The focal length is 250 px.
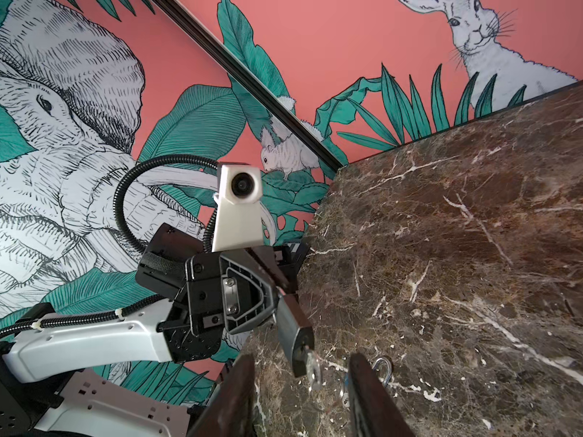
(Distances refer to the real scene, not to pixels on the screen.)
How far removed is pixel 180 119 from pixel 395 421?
820mm

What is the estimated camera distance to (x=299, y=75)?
0.699m

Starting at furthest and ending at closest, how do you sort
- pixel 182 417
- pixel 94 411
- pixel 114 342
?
pixel 182 417
pixel 94 411
pixel 114 342

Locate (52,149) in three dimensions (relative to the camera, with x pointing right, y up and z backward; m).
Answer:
(-0.570, 0.154, -0.607)

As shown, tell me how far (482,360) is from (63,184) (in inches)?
34.36

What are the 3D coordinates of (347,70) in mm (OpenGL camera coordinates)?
(135, 334, -598)

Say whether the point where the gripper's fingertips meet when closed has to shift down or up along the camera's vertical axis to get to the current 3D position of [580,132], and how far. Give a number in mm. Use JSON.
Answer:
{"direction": "up", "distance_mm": 159}

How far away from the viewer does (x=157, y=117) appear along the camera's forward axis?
70.7 cm

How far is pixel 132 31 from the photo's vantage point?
2.252ft

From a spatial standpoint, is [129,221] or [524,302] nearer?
[524,302]

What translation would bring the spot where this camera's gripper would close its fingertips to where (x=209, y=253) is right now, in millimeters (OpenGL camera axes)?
(-72, 25, -122)

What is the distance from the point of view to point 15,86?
0.584 meters

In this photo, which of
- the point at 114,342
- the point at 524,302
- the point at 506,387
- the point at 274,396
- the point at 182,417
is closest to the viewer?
the point at 506,387

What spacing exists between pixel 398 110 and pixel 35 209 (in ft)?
2.925

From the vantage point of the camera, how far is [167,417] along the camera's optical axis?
39.9 cm

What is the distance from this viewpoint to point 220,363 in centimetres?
75.6

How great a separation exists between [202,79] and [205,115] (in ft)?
0.338

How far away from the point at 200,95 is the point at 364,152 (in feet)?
1.747

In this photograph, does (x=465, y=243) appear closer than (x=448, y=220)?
Yes

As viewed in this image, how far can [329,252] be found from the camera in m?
0.639

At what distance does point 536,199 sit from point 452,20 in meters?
0.308

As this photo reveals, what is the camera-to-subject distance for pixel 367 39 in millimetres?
515

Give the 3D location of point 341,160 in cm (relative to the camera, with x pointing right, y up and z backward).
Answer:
(18.3, 19.6, -89.4)

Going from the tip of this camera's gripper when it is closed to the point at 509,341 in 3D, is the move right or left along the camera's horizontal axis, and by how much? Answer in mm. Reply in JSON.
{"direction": "right", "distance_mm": 235}

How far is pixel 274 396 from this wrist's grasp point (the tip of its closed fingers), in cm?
50.6

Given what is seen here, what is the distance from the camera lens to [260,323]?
0.602 feet
